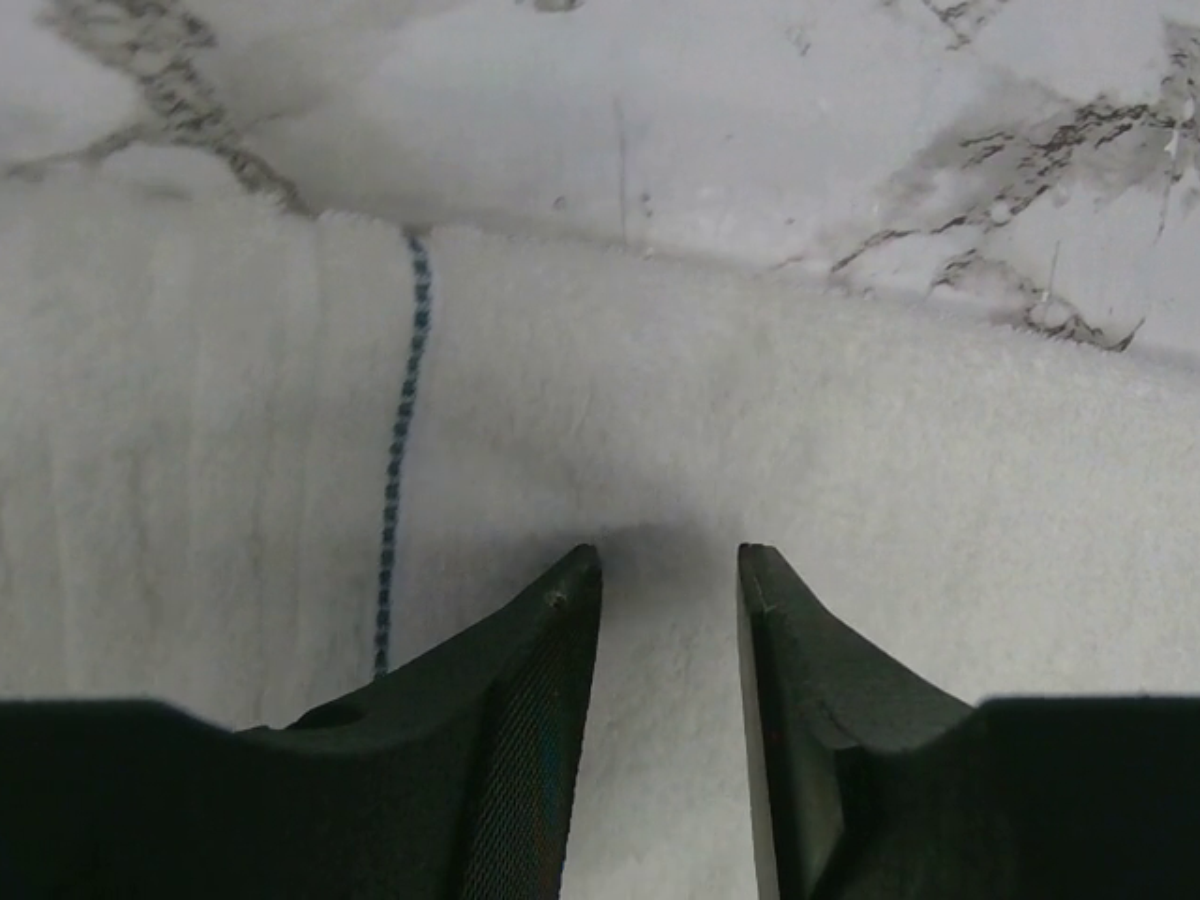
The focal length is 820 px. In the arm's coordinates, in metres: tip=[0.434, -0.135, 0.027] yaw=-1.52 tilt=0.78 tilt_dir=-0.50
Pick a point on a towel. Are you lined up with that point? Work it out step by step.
Towel: at (160, 338)
Spot straight below the gripper: (648, 548)
Offset right in the image ≈ -0.074 m
Offset up in the image ≈ 0.043 m
Image right, in the arm's axes = (cos(yaw), sin(yaw)) = (cos(-1.52), sin(-1.52)) = (0.051, -0.999)
Image up, in the arm's axes = (-sin(yaw), cos(yaw)) = (0.999, 0.051)
Move = offset right × image right + offset up × image up = -0.074 × (0.051, -0.999) + 0.043 × (0.999, 0.051) = (0.039, 0.076) m
New position = tip + move = (0.434, -0.135) + (0.039, 0.076) = (0.473, -0.059) m
Distance to move = √(0.039² + 0.076²) = 0.085 m
Lined up (within 0.02 m)? 0.085 ≥ 0.02, so no
